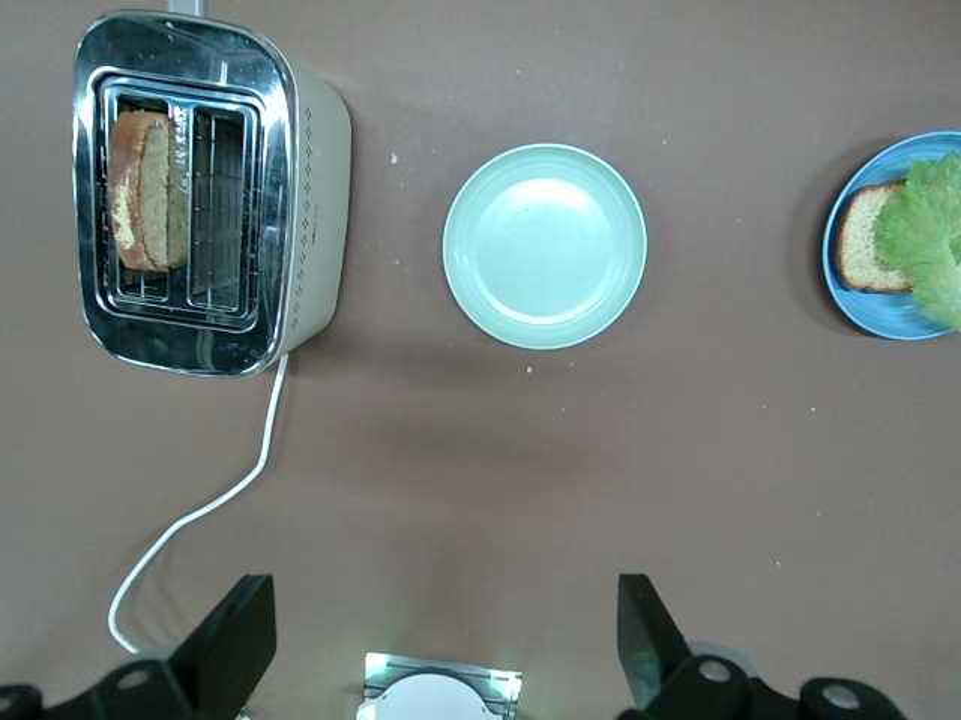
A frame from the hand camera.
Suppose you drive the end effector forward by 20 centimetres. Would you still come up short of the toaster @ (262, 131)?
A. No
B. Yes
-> B
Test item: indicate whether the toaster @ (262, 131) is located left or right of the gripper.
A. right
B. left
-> B
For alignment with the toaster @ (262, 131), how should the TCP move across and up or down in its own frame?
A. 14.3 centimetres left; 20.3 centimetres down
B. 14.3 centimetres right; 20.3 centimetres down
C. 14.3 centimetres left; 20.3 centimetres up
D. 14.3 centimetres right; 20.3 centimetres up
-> C
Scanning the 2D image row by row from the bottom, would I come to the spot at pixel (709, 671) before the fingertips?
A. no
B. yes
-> B
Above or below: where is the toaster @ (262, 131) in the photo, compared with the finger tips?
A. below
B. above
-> B
